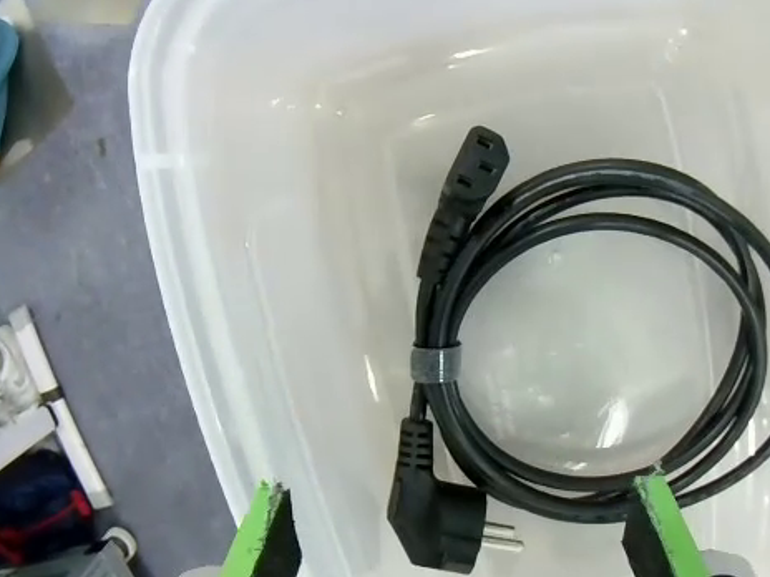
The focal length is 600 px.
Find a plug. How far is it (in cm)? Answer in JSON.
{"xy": [435, 514], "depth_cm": 22.4}
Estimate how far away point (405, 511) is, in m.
0.224
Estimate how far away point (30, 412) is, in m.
1.110
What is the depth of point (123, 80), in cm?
103.0
